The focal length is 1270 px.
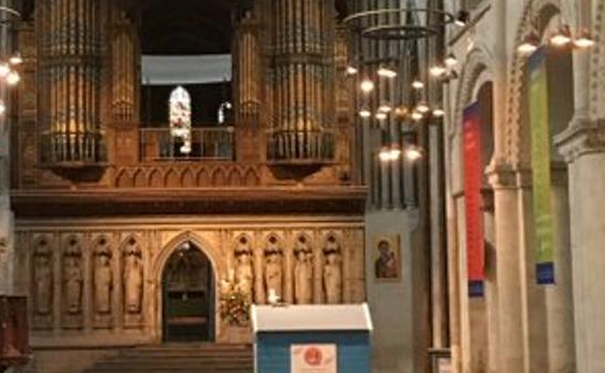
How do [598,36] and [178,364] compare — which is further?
[178,364]

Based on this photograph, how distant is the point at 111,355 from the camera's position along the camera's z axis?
30017mm

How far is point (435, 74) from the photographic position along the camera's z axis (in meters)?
20.5

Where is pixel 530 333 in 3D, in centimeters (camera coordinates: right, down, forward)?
(317, 206, 1780)

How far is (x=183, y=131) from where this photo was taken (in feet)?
104

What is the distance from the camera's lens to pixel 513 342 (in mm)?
17927

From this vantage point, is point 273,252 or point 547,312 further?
point 273,252

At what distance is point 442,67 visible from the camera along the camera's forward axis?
72.7ft

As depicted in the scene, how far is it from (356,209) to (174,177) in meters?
4.59

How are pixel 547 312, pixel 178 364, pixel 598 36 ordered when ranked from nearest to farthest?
pixel 598 36 → pixel 547 312 → pixel 178 364

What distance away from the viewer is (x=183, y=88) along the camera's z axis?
1801 inches

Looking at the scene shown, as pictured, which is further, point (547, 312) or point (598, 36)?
point (547, 312)

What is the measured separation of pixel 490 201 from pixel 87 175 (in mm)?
13343

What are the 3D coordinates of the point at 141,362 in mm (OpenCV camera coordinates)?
(-3772, 4122, 29458)

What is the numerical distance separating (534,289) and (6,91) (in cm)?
1702

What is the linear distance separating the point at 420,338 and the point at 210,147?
26.4 ft

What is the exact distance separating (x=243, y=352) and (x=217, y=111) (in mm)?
18802

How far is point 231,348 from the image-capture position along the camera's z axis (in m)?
29.9

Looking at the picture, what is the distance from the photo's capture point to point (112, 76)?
32263mm

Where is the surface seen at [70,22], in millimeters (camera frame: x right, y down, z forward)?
(-5756, -4057, 31465)

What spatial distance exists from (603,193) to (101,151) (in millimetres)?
19003

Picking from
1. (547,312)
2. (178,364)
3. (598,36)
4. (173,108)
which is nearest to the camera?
(598,36)

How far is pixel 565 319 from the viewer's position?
16595 millimetres
